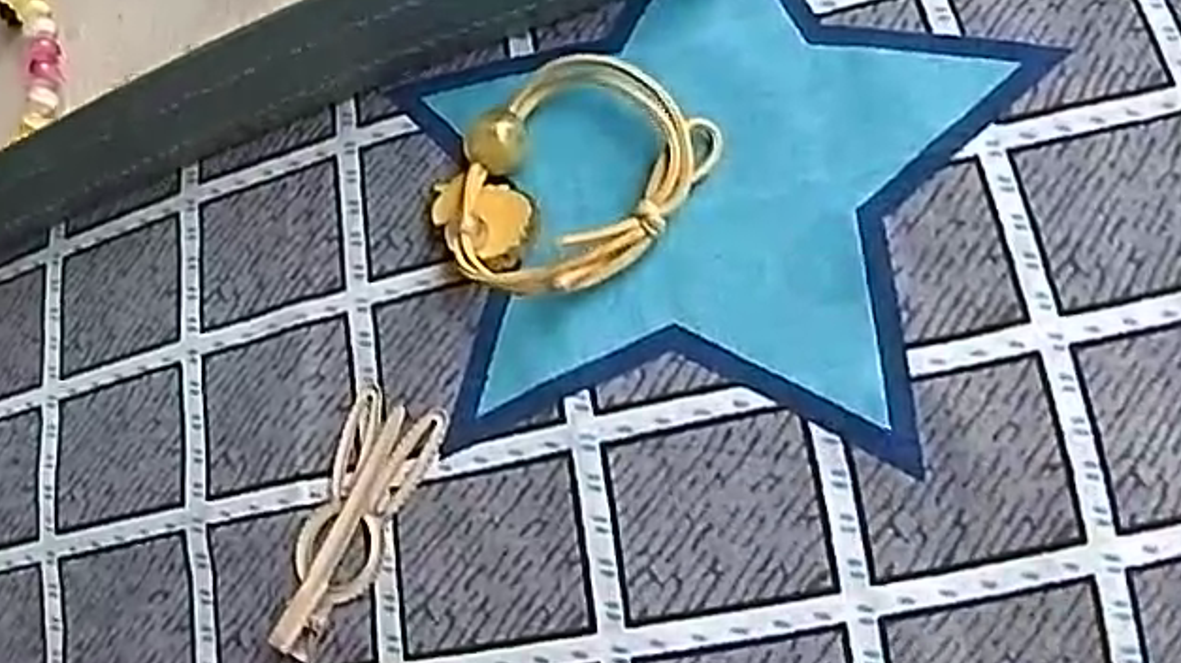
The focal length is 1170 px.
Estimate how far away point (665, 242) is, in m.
0.212
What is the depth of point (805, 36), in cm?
20.9
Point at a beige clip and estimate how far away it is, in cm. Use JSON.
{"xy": [381, 452], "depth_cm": 22.5}
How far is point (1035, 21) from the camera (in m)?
0.190
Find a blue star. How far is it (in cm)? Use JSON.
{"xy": [769, 275], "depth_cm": 20.2}
